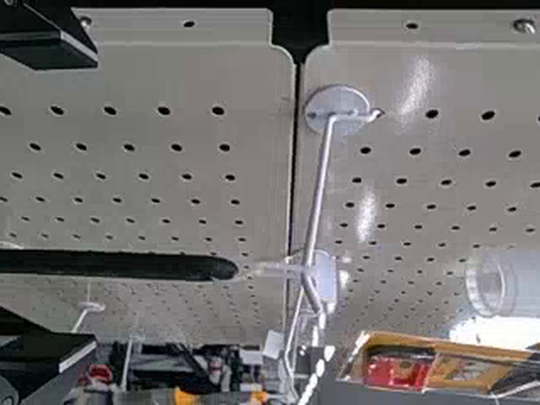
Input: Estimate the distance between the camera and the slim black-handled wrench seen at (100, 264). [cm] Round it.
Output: I'd say 14cm.
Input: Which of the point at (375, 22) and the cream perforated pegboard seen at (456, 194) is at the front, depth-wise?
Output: The point at (375, 22) is nearer.
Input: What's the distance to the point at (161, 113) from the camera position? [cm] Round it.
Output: Close to 20cm.
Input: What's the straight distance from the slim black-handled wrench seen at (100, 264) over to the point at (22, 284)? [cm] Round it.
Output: roughly 37cm
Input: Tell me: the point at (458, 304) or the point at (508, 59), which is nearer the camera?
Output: The point at (508, 59).
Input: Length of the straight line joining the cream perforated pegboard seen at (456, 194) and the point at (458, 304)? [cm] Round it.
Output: Close to 25cm.
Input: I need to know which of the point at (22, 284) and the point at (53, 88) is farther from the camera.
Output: The point at (22, 284), I'd say.
